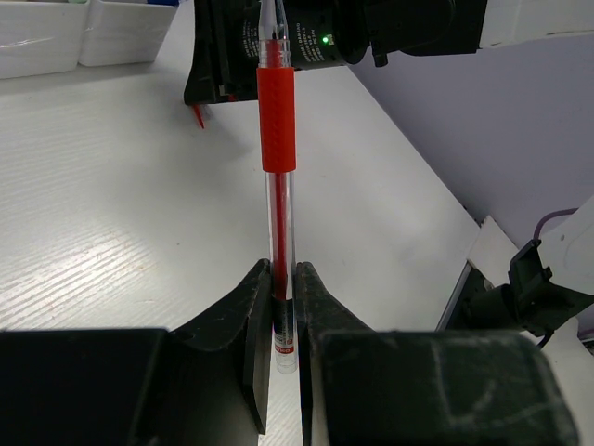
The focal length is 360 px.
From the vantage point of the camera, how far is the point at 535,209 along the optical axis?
0.667 metres

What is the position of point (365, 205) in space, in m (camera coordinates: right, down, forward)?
(0.090, -0.031, 0.498)

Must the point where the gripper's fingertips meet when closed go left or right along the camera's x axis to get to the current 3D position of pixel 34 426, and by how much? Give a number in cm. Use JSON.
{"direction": "left", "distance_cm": 1.6}

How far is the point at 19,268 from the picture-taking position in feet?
0.771

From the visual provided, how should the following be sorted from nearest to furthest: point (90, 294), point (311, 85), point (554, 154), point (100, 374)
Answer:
point (100, 374) < point (90, 294) < point (311, 85) < point (554, 154)

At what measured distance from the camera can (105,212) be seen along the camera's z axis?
28.6 centimetres

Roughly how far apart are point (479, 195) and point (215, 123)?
0.543m

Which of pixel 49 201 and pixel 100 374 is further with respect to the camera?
pixel 49 201

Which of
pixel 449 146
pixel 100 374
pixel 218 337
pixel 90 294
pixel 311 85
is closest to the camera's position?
pixel 100 374

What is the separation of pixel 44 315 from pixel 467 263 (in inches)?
22.06

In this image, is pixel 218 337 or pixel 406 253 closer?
pixel 218 337

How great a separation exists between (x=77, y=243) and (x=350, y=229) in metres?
0.296

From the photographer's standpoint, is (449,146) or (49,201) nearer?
(49,201)

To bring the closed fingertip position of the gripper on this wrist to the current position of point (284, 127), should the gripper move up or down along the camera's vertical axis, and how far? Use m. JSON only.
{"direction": "up", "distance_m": 0.045}

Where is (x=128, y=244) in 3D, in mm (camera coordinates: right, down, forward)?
(-135, 13, 284)

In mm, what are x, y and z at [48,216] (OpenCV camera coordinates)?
(-182, -9, 261)

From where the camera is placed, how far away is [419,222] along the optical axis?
1.837 feet

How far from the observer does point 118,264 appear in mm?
273

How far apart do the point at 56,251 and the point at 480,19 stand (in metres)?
0.326

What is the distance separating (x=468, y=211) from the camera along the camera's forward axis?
2.413 ft

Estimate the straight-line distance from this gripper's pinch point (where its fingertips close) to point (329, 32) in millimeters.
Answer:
188

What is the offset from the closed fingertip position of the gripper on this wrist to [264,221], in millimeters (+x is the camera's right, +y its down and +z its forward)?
(-31, -23, 229)

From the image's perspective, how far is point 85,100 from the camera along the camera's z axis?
1.069ft

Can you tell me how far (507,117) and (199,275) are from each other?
603 millimetres

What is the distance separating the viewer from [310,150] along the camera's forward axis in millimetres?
489

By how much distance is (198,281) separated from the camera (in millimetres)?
303

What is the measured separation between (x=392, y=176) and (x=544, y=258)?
0.251 m
